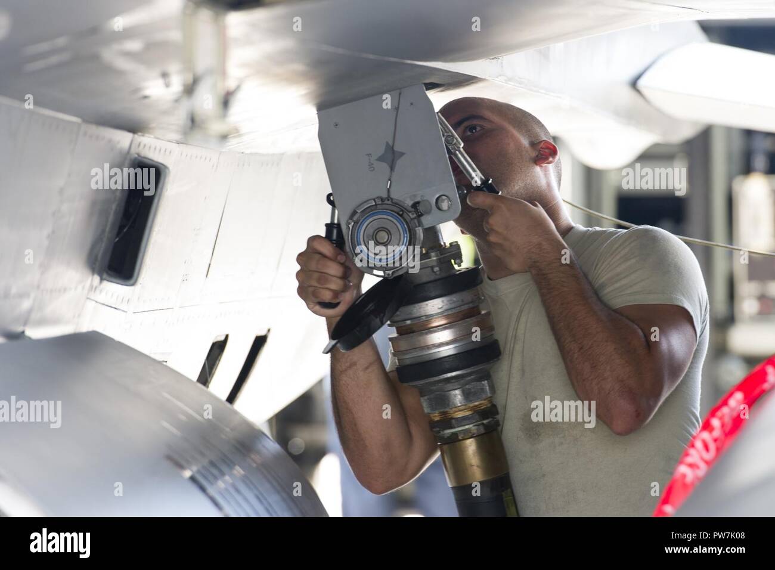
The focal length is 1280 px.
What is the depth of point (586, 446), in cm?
176.9
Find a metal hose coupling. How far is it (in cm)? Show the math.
Location: (454, 376)
Opposite edges: (428, 232), (484, 516)
Size in pixels = sqrt((484 - 428)^2 + (516 - 232)^2) = 289 px
Real size ≈ 38.8 cm
Depth = focal length * real size / size in pixels = 1280 * 38.8 / 289 = 171.8 cm
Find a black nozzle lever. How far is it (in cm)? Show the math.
Location: (333, 239)
Opposite edges: (330, 307), (333, 195)
Size in pixels = sqrt((333 - 330)^2 + (307 - 195)^2) = 112 px
Real size ≈ 15.4 cm
Depth = focal length * real size / size in pixels = 1280 * 15.4 / 112 = 176.0 cm
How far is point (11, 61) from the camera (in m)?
1.502
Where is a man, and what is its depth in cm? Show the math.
Location: (545, 340)
Opposite edges: (442, 110), (659, 492)
Size in pixels = sqrt((659 - 442)^2 + (492 - 110)^2) = 439 px
Real size ≈ 61.3 cm
Depth = focal length * real size / size in pixels = 1280 * 61.3 / 439 = 178.7 cm
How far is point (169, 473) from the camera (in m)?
1.587
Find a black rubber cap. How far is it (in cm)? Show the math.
Location: (369, 313)
Opposite edges: (324, 353), (406, 279)
Size in pixels = sqrt((406 - 324)^2 + (353 - 279)^2) = 110 px
Real size ≈ 14.6 cm
Depth = focal length * real size / size in pixels = 1280 * 14.6 / 110 = 169.9 cm
